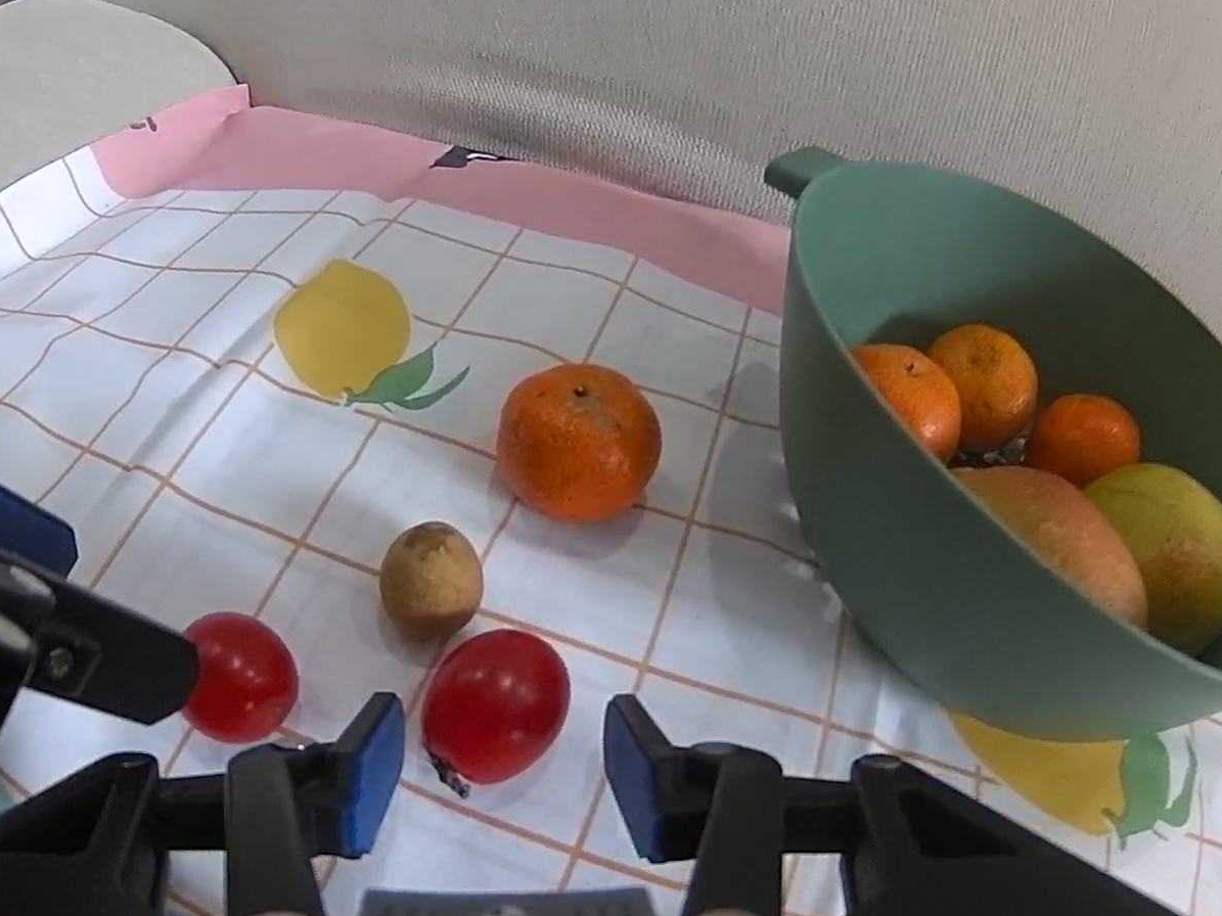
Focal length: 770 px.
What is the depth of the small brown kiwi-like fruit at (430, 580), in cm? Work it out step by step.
Actual size ≈ 2.6 cm
Edge pixels: (388, 613), (473, 549)
Apparent size = √((473 − 388)² + (613 − 549)²) = 106 px
Distance = focal length × actual size ÷ apparent size = 770 × 2.6 ÷ 106 = 18.9 cm
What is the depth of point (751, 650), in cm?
19.1
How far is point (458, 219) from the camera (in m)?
0.30
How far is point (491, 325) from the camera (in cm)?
26.4
